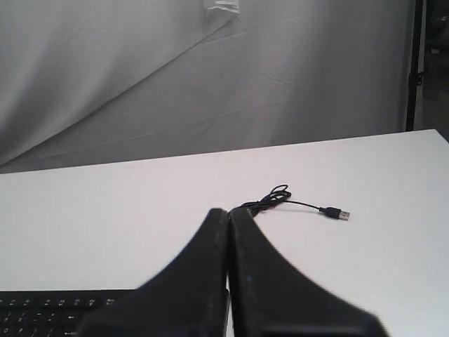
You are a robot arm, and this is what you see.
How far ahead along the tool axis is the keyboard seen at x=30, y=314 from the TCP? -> Roughly 21.2 centimeters
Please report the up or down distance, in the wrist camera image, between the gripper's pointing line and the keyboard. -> Down 23.7 centimeters
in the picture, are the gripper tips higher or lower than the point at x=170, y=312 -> Higher
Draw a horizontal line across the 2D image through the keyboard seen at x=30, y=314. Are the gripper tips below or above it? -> Above
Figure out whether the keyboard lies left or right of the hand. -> Left
